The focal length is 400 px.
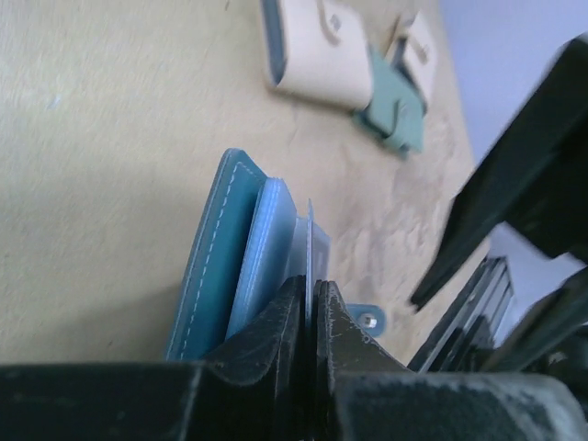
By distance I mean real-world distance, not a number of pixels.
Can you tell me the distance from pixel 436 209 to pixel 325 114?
22.6 cm

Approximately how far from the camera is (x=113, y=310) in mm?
167

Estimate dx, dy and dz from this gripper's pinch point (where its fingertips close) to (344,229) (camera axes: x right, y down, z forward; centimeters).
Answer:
(3.1, -1.8, 15.5)

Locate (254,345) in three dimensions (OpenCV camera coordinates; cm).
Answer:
(-0.8, 2.6, 8.3)

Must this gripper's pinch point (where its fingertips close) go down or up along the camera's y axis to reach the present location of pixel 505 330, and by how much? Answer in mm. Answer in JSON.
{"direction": "down", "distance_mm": 152}

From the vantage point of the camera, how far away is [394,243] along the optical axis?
365mm

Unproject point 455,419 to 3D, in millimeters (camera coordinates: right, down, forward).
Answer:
(12, 15, 29)

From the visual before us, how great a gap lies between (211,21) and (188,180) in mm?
97

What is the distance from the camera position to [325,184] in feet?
0.958

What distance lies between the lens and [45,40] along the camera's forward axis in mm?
163

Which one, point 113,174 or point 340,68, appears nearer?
point 113,174

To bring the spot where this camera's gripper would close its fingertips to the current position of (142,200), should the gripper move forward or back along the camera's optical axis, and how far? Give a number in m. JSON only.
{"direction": "forward", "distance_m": 0.035}

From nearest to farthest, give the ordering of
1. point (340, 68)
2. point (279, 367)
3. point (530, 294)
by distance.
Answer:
point (279, 367) < point (340, 68) < point (530, 294)

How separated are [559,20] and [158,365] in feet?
2.289

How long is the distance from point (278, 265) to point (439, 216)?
1.277ft

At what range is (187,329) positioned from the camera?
96mm

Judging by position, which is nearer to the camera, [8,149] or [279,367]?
[279,367]

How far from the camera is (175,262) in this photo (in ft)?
0.626

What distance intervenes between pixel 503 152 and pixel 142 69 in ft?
0.548

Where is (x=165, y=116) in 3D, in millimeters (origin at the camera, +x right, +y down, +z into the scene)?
(-61, -50, 199)

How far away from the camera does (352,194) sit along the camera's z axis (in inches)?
12.56

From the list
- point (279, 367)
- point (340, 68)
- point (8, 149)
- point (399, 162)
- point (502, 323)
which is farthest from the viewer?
point (502, 323)

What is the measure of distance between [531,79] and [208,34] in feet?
1.773

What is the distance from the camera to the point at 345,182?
31.5 cm

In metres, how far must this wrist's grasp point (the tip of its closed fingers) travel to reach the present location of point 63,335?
0.093

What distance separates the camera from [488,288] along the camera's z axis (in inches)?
22.66

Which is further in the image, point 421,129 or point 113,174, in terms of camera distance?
point 421,129
